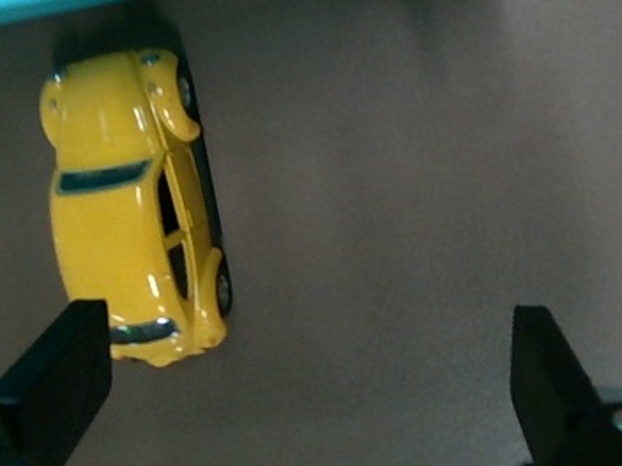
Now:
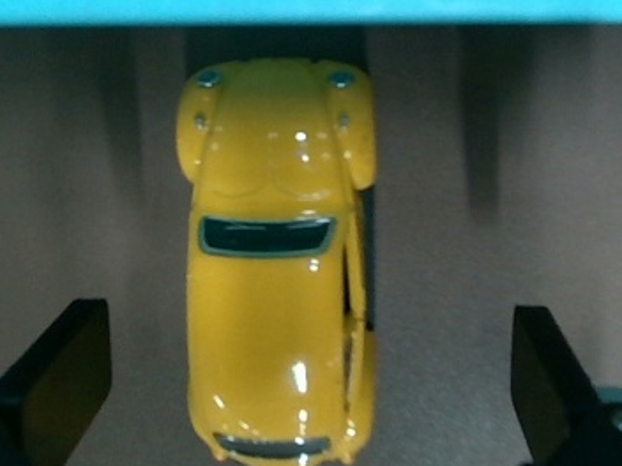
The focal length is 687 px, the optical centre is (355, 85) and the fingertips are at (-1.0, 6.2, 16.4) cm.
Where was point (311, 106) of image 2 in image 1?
[128, 82]
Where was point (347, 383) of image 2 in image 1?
[180, 278]
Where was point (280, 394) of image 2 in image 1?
[122, 289]
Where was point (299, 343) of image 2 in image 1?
[131, 250]
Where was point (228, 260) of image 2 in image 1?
[75, 198]
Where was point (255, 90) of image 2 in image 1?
[89, 78]
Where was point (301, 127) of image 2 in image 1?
[121, 99]
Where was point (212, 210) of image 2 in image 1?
[66, 166]
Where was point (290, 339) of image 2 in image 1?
[124, 249]
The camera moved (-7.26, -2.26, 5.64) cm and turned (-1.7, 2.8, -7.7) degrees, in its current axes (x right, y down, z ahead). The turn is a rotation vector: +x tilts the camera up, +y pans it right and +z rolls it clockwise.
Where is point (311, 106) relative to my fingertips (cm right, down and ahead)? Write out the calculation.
Same point in image 1: (128, 82)
Lens distortion: small
Corrected for the turn = (128, 82) rotated by (1.7, -2.8, 7.7) degrees = (94, 28)
Disparity in x = 94 − 311 = -217 px
Pixels from centre = 94 − 355 = -261 px
Depth = (focal length × move right − pixels from centre × move ahead) ÷ disparity = (687 × (-7.26) − (-261) × 5.64) ÷ (-217) = (-4987.62 − (-1472.04)) ÷ (-217) = -3515.58 ÷ (-217) = 16.2 cm
Right of the camera = (x − centre x) × depth ÷ focal length = (311 − 355) × 16.2 ÷ 687 = -1.0 cm
Down from the camera = (y − centre y) × depth ÷ focal length = (106 − 85) × 16.2 ÷ 687 = 0.5 cm
From the fingertips = (right, down, depth) − fingertips = (-1.0, 0.5, 16.2) − (-1.0, 6.2, 16.4) = (0.0, -5.7, -0.2) cm
If I closed now, would that point be between the fingertips? no
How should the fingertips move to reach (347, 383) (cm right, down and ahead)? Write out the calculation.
Same point in image 1: (180, 278)
Lens distortion: small
Corrected for the turn = (180, 278) rotated by (1.7, -2.8, 7.7) degrees = (122, 231)
Disparity in x = 122 − 347 = -225 px
Pixels from centre = 122 − 355 = -233 px
Depth = (focal length × move right − pixels from centre × move ahead) ÷ disparity = (687 × (-7.26) − (-233) × 5.64) ÷ (-225) = (-4987.62 − (-1314.12)) ÷ (-225) = -3673.5 ÷ (-225) = 16.3 cm
Right of the camera = (x − centre x) × depth ÷ focal length = (347 − 355) × 16.3 ÷ 687 = -0.2 cm
Down from the camera = (y − centre y) × depth ÷ focal length = (383 − 85) × 16.3 ÷ 687 = 7.1 cm
From the fingertips = (right, down, depth) − fingertips = (-0.2, 7.1, 16.3) − (-1.0, 6.2, 16.4) = (0.8, 0.9, -0.1) cm
If I closed now, would that point be between the fingertips? yes
